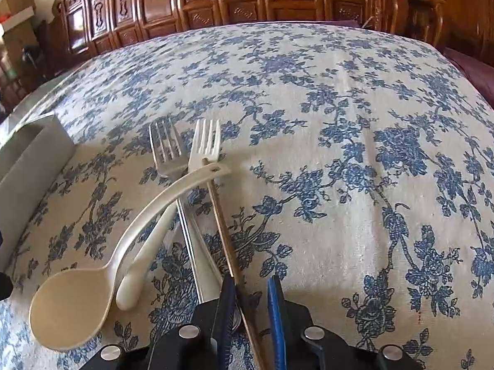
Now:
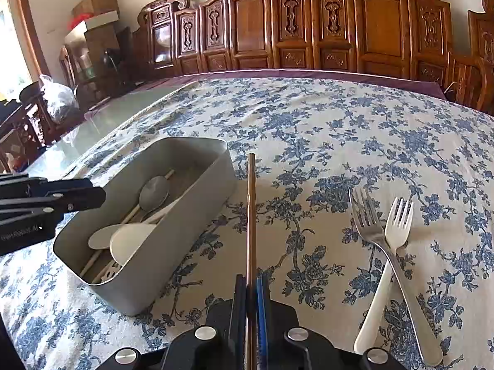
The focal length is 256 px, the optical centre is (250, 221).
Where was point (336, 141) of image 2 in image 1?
[180, 82]
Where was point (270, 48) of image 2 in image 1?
[177, 13]
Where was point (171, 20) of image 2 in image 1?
[82, 5]
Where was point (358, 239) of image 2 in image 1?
[156, 177]
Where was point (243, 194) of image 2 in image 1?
[77, 158]
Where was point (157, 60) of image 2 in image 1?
[73, 46]
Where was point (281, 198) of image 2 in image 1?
[102, 153]
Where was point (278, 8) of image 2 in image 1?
out of view
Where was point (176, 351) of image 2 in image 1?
on the gripper
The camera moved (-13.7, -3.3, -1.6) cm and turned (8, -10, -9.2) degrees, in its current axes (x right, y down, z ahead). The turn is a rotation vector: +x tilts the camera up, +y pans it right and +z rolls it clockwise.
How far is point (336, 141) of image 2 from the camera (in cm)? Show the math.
In image 1: (180, 82)
Lens distortion: too large to triangulate
Estimated depth ~ 34.5 cm
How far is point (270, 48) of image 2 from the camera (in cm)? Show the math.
In image 1: (177, 13)
Lens distortion: too large to triangulate
Estimated depth ~ 114.8 cm
